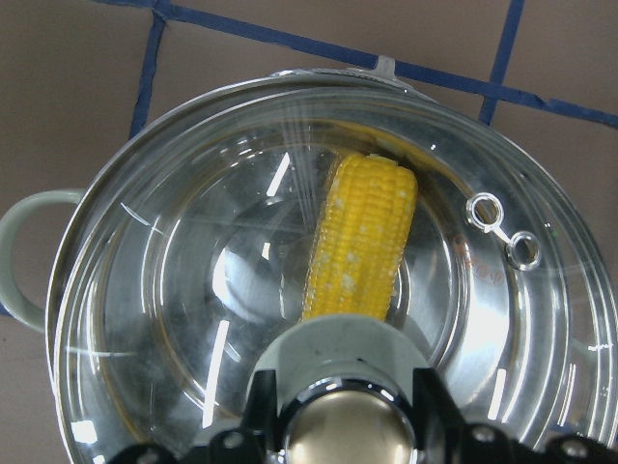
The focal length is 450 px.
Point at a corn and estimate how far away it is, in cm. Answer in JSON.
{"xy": [363, 229], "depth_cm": 23.3}
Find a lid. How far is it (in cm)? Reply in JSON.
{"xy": [185, 256], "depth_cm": 25.6}
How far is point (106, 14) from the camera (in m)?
0.309
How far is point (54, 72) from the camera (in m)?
0.314
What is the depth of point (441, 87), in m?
0.319
